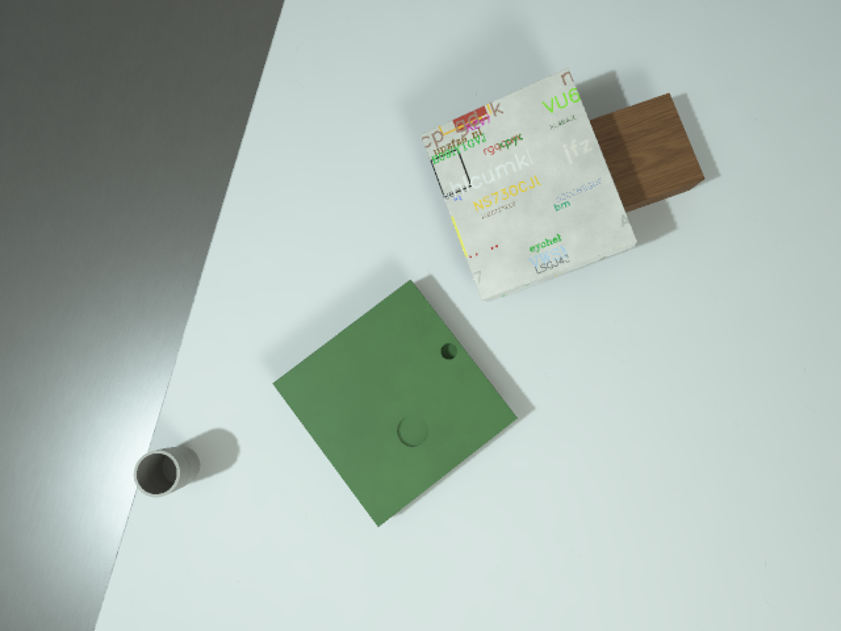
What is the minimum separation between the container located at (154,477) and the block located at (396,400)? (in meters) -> 0.10
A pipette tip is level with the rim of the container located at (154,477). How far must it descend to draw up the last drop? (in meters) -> 0.06
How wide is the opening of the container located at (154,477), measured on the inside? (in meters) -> 0.04
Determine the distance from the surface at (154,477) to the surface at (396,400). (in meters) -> 0.24
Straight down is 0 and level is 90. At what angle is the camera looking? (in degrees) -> 6
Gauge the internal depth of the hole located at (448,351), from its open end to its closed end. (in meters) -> 0.01
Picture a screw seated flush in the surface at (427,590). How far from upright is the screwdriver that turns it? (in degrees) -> 0
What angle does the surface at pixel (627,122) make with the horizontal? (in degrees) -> 0
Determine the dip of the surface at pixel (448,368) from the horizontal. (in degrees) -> 0
